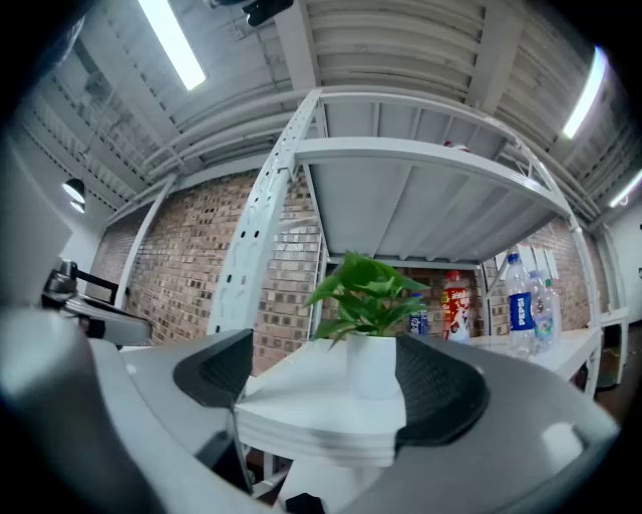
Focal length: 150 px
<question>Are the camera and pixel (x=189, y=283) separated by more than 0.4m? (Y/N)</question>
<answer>Y</answer>
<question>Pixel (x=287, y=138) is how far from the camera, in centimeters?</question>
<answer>27.1cm</answer>
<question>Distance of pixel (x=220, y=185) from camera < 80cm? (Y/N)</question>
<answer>N</answer>
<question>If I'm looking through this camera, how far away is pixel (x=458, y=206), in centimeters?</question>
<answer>34.6cm</answer>
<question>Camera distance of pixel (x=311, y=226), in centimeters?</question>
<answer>93.6cm</answer>
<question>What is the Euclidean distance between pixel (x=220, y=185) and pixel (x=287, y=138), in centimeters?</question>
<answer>149.1cm</answer>
